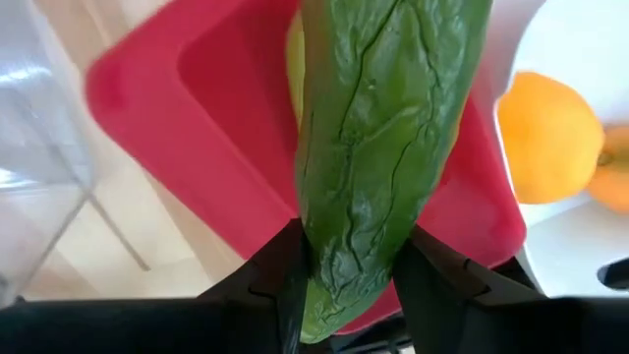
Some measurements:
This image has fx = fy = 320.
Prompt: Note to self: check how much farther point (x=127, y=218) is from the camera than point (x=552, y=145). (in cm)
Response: Approximately 6.3 centimeters.

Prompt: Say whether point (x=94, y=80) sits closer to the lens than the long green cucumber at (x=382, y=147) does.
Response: No.

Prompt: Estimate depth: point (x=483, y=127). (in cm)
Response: Close to 14.2 centimeters.

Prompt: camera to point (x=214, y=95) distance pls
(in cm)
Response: Roughly 17.9 centimeters from the viewpoint.

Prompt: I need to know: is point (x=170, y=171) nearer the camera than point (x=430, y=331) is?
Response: No.

